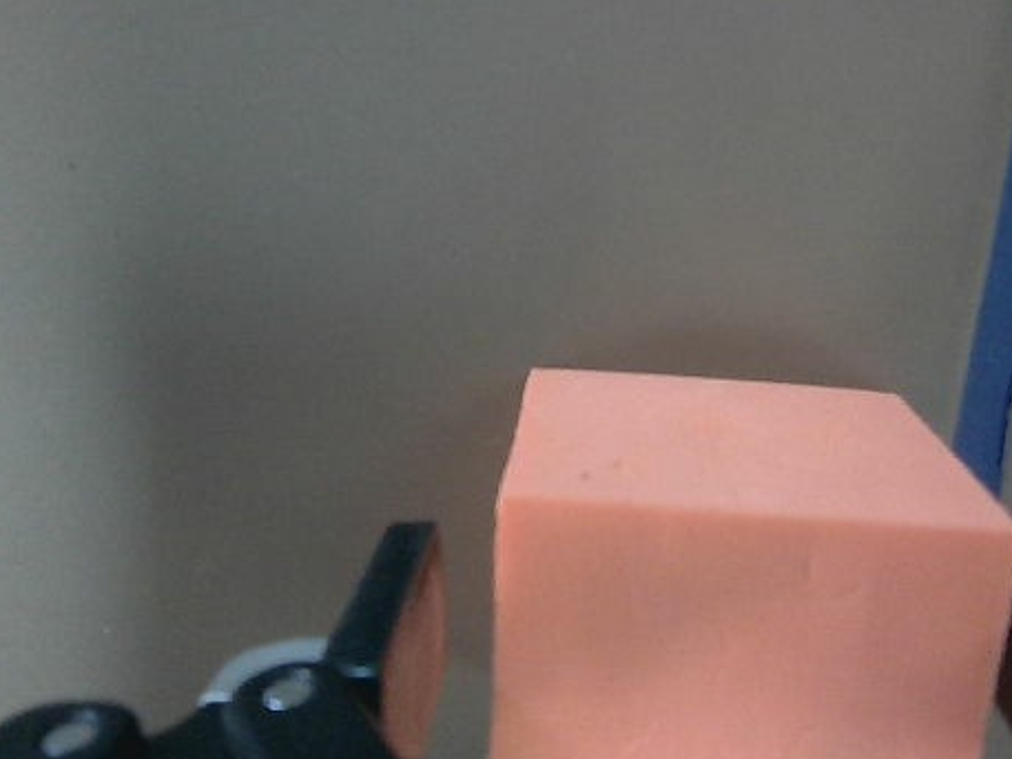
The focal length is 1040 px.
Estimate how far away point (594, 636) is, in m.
0.12
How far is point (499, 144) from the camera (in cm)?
16.9
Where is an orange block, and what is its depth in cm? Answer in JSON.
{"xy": [758, 578], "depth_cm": 11.8}
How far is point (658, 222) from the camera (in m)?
0.17
